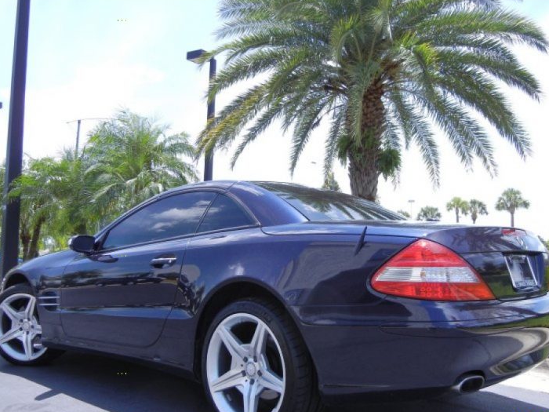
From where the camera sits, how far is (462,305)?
243 centimetres

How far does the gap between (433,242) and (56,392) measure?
9.31ft

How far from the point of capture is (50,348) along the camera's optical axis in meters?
4.49

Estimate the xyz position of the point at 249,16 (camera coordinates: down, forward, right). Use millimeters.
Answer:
(-3514, 10315, -460)

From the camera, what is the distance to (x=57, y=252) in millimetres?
4619

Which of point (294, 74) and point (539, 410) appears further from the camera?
point (294, 74)

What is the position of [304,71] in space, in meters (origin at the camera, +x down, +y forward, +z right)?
(-2.55, 10.47, 0.57)

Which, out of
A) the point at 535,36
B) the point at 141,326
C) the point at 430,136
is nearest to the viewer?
the point at 141,326

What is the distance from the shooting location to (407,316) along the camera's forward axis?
2.41m

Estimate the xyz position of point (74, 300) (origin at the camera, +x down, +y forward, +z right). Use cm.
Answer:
(70, 403, -147)

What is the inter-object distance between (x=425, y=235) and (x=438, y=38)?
819 centimetres

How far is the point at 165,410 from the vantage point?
3.48m

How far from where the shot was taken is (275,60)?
10.5 m

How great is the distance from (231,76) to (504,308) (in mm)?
8530

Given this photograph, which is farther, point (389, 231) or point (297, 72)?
point (297, 72)

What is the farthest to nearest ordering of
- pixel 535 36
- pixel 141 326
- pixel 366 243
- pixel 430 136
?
pixel 430 136 → pixel 535 36 → pixel 141 326 → pixel 366 243

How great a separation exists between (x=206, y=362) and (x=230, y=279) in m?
0.49

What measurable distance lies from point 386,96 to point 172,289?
8.90 m

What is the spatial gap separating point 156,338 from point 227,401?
0.63 meters

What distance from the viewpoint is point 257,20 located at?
10.4 meters

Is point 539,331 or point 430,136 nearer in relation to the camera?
point 539,331

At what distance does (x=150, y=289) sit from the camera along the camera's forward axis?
3.45 metres

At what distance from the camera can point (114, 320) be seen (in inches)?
144
